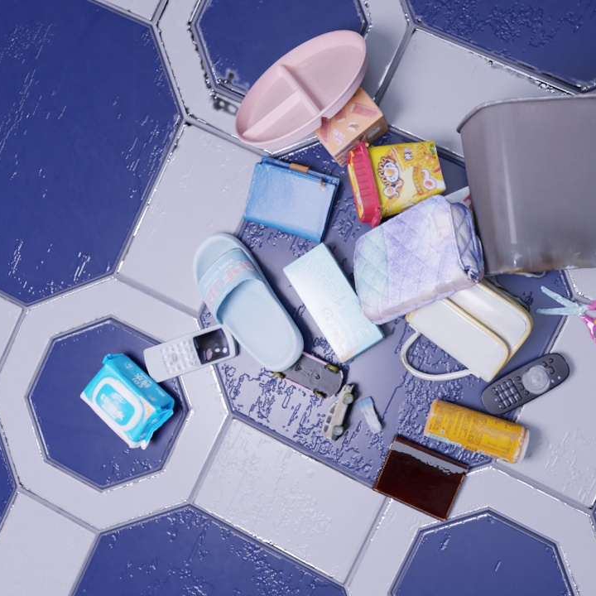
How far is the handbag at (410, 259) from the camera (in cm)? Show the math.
Endpoints: (354, 287), (477, 235)
Actual size ≈ 18.8 cm
Size in the image = sqrt((477 - 354)^2 + (287 - 235)^2) = 134 px
Focal length ≈ 760 px
Depth = focal length * actual size / size in the image = 760 * 18.8 / 134 = 106.6 cm
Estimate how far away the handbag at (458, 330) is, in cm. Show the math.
Endpoints: (404, 318), (532, 318)
Actual size ≈ 18.7 cm
Size in the image = 532 - 404 = 128 px
Depth = focal length * actual size / size in the image = 760 * 18.7 / 128 = 111.0 cm
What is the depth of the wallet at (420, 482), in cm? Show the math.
Endpoints: (383, 462), (457, 494)
Actual size ≈ 12.1 cm
Size in the image = sqrt((457 - 383)^2 + (494 - 462)^2) = 81 px
Depth = focal length * actual size / size in the image = 760 * 12.1 / 81 = 113.5 cm
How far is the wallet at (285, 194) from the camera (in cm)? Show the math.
Endpoints: (249, 185), (330, 211)
Actual size ≈ 13.1 cm
Size in the image = sqrt((330 - 249)^2 + (211 - 185)^2) = 85 px
Depth = focal length * actual size / size in the image = 760 * 13.1 / 85 = 117.1 cm
